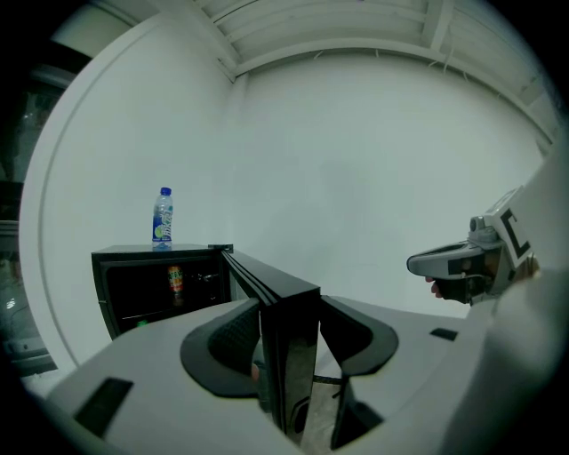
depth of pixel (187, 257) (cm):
32
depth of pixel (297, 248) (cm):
71
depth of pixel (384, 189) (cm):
57
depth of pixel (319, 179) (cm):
68
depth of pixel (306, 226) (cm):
70
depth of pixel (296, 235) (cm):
71
